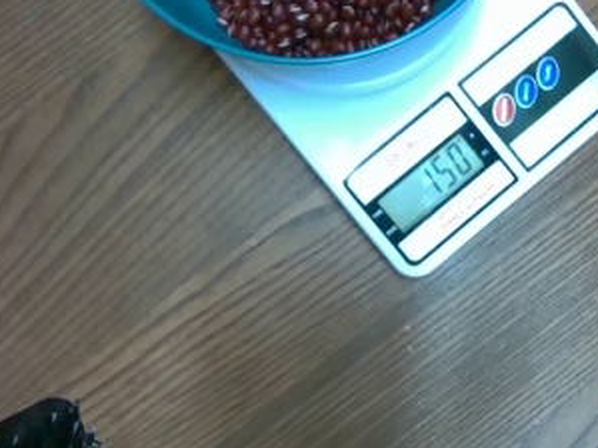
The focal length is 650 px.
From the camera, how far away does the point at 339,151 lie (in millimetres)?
310

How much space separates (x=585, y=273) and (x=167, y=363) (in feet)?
0.705

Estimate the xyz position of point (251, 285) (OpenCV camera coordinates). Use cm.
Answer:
(-2.3, 3.0, 33.5)

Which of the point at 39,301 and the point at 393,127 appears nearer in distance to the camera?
the point at 393,127

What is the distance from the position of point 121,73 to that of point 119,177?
5.4 centimetres

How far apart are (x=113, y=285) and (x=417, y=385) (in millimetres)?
160

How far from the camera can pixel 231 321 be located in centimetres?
33.6

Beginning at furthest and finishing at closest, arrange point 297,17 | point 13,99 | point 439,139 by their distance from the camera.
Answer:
point 13,99
point 439,139
point 297,17

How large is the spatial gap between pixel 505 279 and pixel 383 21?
14.1 cm

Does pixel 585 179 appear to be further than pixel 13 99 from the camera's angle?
No

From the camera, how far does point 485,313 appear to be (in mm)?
319

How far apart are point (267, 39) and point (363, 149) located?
0.220 feet

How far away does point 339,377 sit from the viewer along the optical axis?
0.327 meters

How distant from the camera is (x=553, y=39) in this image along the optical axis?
0.301 m

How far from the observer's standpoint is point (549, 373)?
0.313 metres

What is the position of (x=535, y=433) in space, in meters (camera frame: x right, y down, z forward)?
(0.118, 0.105, 0.313)

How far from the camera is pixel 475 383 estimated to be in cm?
31.8

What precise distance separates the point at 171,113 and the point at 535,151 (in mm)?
185

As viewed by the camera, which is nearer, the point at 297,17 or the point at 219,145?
the point at 297,17

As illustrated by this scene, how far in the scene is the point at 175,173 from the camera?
0.343 m

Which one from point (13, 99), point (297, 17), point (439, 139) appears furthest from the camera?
point (13, 99)

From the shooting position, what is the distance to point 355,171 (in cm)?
30.9

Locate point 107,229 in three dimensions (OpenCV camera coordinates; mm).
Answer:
(-94, 2, 346)
